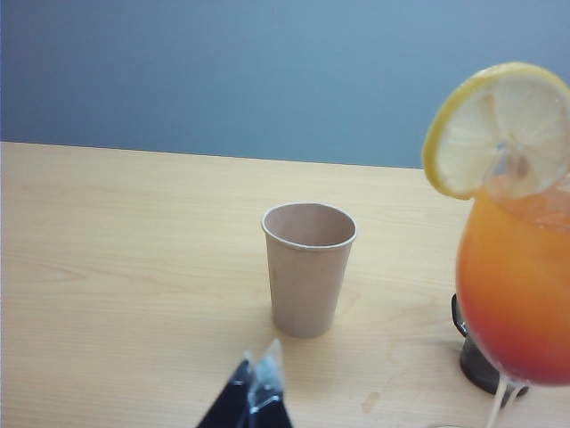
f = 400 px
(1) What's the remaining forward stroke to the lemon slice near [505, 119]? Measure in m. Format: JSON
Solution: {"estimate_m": 0.086}
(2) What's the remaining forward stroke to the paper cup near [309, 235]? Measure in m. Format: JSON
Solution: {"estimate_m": 0.233}
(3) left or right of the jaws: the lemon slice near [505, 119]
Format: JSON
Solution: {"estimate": "right"}
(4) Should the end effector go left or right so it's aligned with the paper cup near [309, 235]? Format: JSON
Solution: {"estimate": "right"}
